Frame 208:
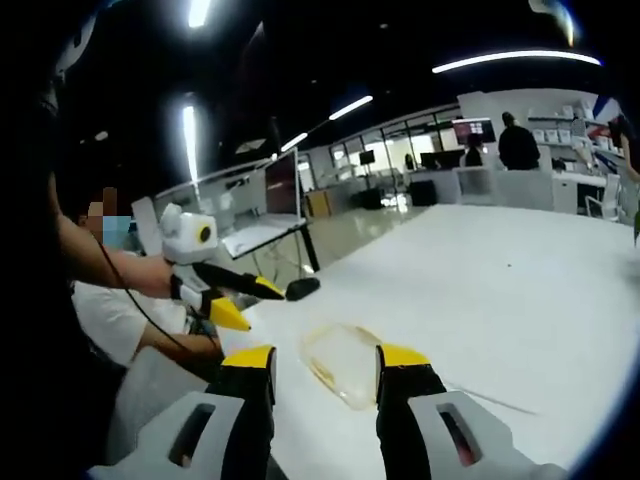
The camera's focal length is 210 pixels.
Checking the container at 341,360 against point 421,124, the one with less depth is the container at 341,360.
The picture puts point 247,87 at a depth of 2.24 m.
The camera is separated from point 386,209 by 4.53 m.
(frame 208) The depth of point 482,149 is 1.66 m.
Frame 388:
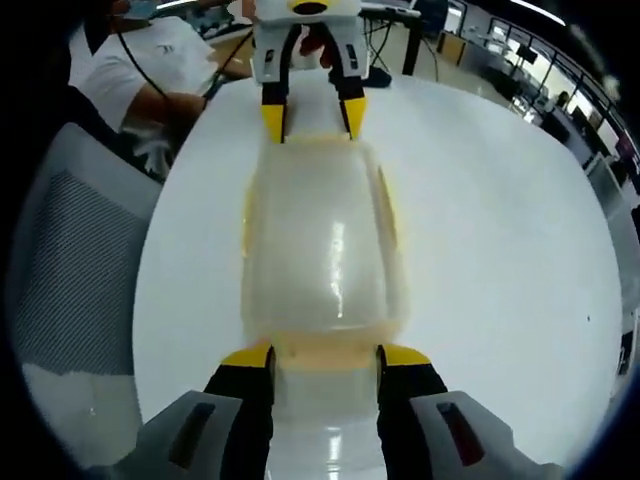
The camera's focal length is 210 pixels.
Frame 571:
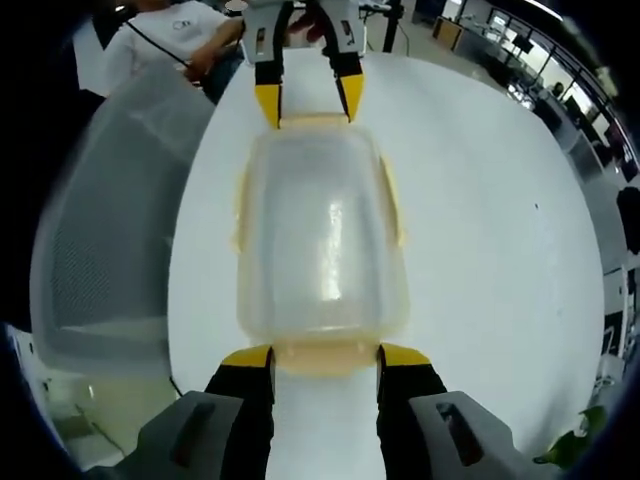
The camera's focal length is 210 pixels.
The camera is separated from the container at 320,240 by 0.20 m.
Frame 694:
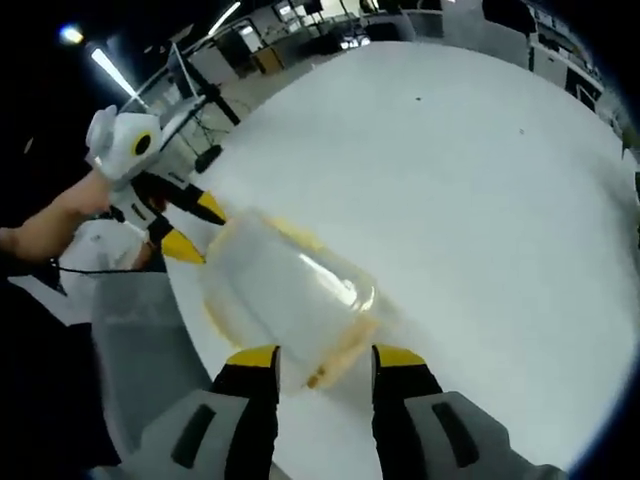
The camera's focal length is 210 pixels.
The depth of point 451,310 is 0.17 m.
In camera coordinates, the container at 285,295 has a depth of 0.24 m.
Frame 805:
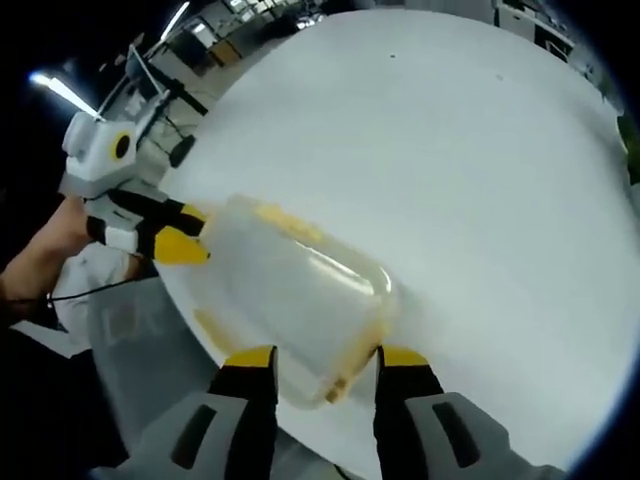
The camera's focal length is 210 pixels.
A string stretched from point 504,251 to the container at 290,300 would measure 0.21 m.
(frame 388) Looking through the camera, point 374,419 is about 0.11 m away.
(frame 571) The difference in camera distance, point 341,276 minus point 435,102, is -0.11 m.
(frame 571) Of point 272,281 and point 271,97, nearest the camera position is point 271,97.
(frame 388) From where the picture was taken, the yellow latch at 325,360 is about 0.12 m away.
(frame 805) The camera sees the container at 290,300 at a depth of 0.19 m.
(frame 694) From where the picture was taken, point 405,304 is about 0.19 m away.
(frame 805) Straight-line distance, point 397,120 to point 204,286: 0.34 m.
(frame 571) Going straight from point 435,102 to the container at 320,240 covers 0.37 m.
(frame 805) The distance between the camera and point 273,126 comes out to 0.31 m.
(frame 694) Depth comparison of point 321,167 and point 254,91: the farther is point 254,91.
